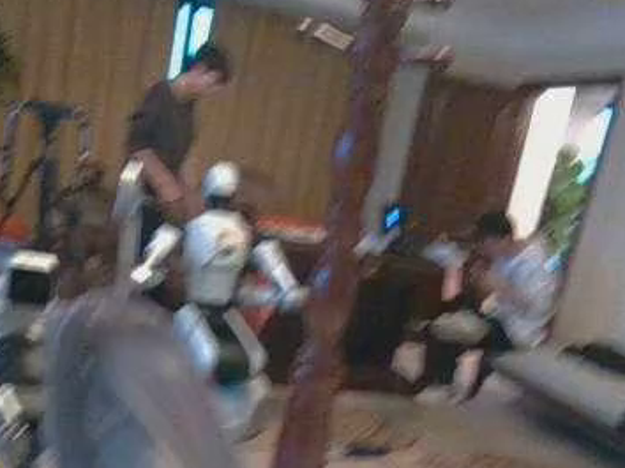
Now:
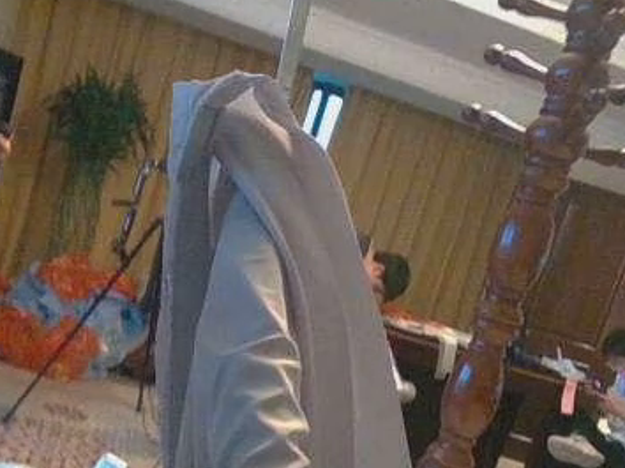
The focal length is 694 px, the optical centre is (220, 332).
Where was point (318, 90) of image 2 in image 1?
[185, 4]
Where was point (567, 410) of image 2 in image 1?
[449, 295]
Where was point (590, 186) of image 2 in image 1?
[453, 78]
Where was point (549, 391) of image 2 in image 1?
[436, 279]
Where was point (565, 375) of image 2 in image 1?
[443, 263]
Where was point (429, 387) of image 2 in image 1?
hidden
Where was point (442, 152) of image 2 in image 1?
[314, 57]
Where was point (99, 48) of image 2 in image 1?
out of view
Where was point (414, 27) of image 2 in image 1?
out of view
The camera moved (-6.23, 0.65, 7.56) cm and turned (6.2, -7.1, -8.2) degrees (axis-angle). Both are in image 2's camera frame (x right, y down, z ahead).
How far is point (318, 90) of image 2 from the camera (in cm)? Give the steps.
Match in image 1: (185, 4)
Lens distortion: small
With the camera's turn undone = (185, 4) rotated by (-6.2, 7.1, 8.2) degrees = (311, 95)
Disparity in x = 311 - 318 = -7 px, too small to triangulate
Depth: about 523.9 cm
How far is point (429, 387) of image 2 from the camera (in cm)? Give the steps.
Match in image 1: hidden, so can't triangulate
Depth: about 357.6 cm
